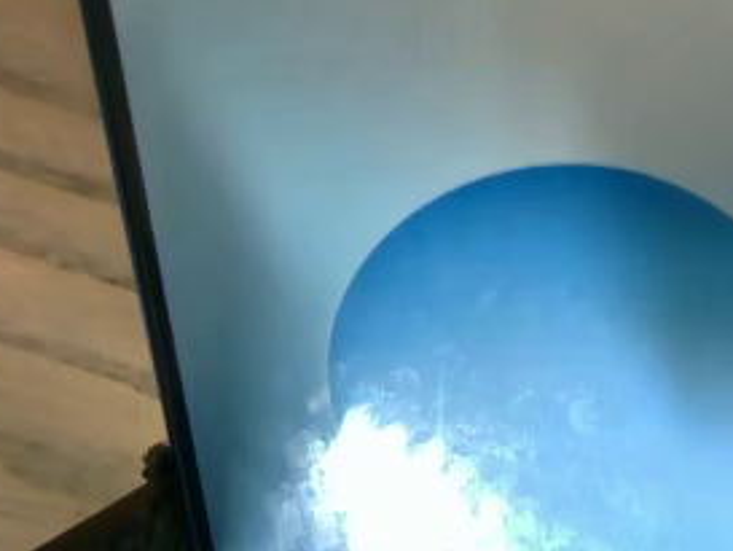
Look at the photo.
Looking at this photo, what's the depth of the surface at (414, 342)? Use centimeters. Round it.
~7 cm
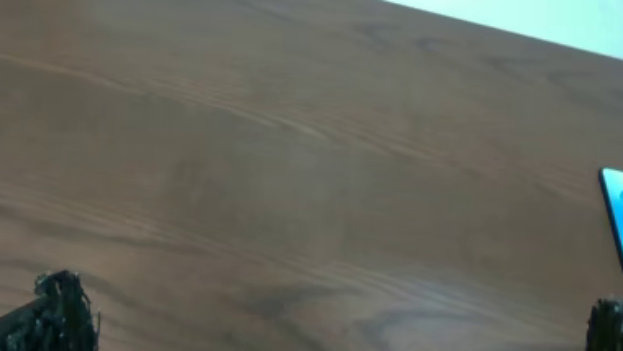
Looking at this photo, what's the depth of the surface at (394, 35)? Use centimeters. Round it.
~77 cm
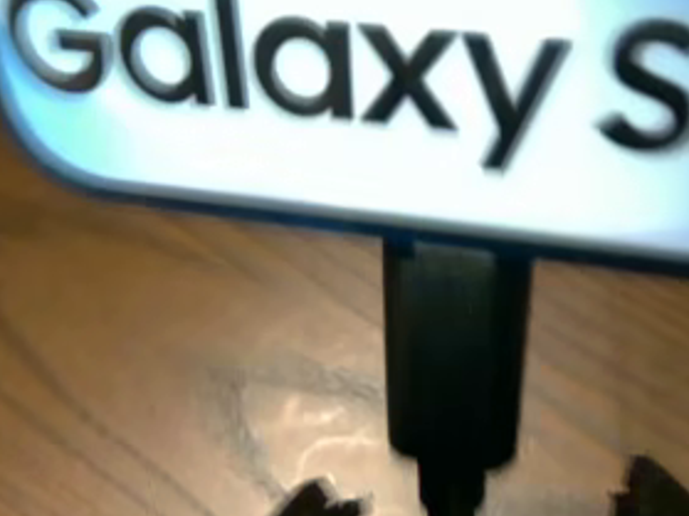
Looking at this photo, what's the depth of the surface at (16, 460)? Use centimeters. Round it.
~30 cm
